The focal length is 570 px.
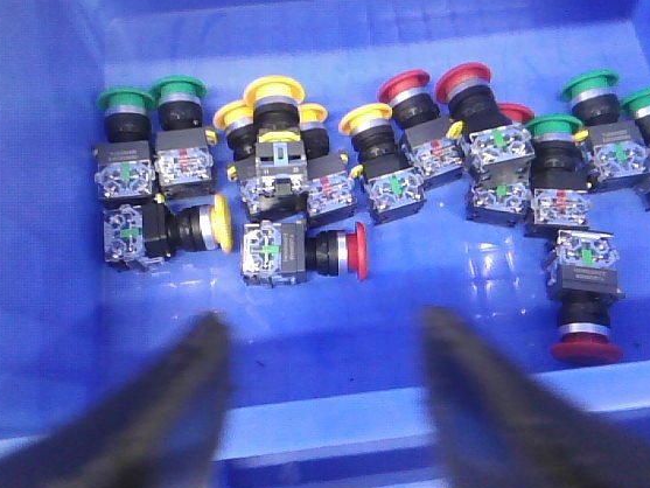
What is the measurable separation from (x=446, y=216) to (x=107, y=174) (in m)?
0.22

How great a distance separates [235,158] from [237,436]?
8.56 inches

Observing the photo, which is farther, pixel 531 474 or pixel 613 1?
pixel 613 1

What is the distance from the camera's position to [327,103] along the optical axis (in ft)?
1.35

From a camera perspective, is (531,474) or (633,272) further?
(633,272)

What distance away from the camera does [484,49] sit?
427 millimetres

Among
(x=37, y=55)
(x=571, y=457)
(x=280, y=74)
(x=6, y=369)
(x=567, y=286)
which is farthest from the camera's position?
(x=280, y=74)

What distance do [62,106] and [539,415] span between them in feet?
1.06

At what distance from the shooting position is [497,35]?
16.96 inches

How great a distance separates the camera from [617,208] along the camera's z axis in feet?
1.27

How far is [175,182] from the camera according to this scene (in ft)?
1.18

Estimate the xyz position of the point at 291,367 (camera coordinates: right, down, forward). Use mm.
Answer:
(-21, 76, 357)

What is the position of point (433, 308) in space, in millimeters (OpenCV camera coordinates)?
(23, 14, 122)

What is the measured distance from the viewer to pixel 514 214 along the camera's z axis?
36.4 centimetres

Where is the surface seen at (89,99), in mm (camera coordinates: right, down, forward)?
(-155, -95, 373)

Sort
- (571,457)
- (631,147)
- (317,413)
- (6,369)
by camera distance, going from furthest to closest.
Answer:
(631,147) → (6,369) → (317,413) → (571,457)

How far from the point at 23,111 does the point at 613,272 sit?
33.8cm

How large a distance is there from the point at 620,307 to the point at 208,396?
1.110 ft

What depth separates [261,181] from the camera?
0.33m

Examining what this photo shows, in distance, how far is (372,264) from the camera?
0.38m

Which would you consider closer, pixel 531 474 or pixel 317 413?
pixel 531 474

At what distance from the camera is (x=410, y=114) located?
38.3 cm
